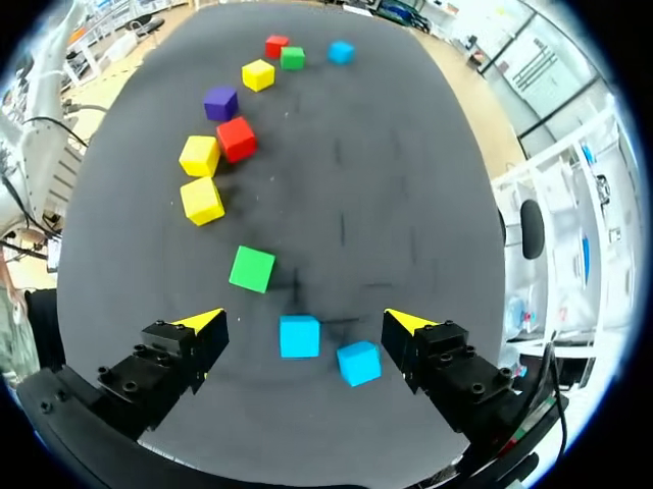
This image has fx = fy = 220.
1. Camera distance of the spot at pixel (x=497, y=246)?
Looks like 251 millimetres.
2. Estimate the distance between the camera and the spot at pixel (x=252, y=367).
I'd estimate 168 millimetres.
3. Tell me if the spot at pixel (x=280, y=206) is beyond 80 millimetres from the camera. Yes or no?
yes
